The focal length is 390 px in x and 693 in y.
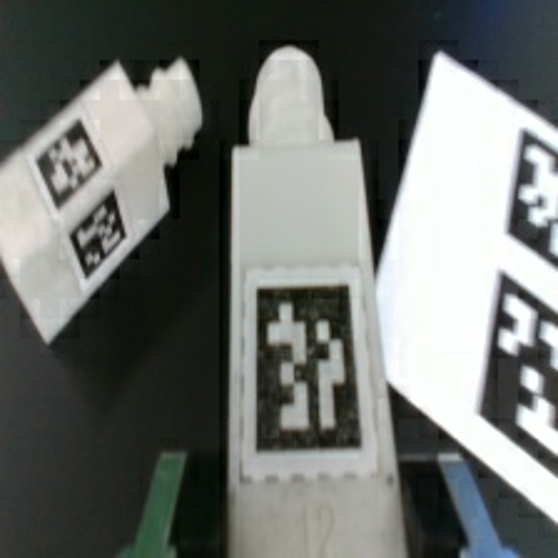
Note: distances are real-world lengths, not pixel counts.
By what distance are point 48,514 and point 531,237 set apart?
0.759 feet

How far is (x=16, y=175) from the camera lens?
156 mm

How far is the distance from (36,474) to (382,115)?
19.2 cm

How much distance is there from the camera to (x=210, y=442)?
162 millimetres

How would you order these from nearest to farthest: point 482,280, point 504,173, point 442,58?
point 482,280, point 504,173, point 442,58

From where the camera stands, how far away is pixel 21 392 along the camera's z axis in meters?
0.163

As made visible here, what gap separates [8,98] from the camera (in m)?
0.211

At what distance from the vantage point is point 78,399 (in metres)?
0.164

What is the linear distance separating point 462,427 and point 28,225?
0.595 ft

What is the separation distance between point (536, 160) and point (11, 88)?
11.38 inches

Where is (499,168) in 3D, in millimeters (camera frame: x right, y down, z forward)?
(118, -33, 215)

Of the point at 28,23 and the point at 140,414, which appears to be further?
the point at 28,23

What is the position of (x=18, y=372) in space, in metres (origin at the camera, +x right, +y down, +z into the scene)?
(-0.111, 0.023, 0.166)

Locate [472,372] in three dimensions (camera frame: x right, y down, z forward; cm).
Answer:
(8.5, 2.5, 17.8)

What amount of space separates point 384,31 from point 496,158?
0.078 m

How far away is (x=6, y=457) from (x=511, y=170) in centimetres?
25.2

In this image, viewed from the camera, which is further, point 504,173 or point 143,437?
point 504,173

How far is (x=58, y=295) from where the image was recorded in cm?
16.4

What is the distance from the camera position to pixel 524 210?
0.207m

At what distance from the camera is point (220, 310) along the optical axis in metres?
0.180

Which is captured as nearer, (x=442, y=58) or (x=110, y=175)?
(x=110, y=175)

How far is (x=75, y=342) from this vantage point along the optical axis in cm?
17.2

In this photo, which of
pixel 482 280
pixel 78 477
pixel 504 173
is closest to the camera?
pixel 78 477
